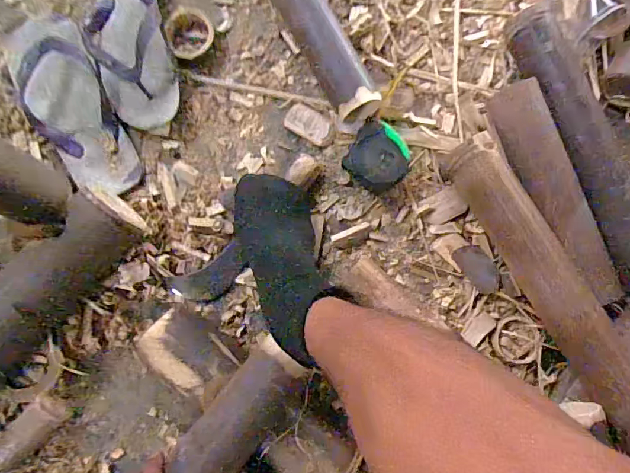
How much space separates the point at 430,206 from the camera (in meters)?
0.557

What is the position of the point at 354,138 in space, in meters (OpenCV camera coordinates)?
(0.054, -0.126, 0.547)

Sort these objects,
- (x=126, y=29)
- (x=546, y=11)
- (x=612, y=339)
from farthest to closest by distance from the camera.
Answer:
1. (x=126, y=29)
2. (x=546, y=11)
3. (x=612, y=339)

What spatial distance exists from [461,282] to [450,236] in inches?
2.45

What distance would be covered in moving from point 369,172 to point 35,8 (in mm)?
476

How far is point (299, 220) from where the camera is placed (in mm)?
553

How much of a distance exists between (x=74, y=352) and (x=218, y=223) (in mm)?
233

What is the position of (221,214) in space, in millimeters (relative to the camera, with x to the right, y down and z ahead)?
(-116, -28, 561)

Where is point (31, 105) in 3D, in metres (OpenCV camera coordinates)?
(-0.331, -0.154, 0.548)

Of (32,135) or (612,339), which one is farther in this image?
(32,135)

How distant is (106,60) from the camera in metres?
0.562

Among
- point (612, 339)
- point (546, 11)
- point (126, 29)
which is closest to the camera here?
point (612, 339)

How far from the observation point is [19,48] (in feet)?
1.876

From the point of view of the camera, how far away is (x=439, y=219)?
0.553 meters

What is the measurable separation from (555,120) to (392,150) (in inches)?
7.96

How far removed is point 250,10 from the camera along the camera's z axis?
1.966 feet

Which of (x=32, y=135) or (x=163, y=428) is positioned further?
(x=32, y=135)

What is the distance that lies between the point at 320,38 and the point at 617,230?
43.4cm

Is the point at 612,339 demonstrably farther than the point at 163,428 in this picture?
No

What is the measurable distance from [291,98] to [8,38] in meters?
0.354

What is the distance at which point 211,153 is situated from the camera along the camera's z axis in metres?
0.578

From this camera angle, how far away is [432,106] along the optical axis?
58.1 cm

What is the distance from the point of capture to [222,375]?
0.503 meters
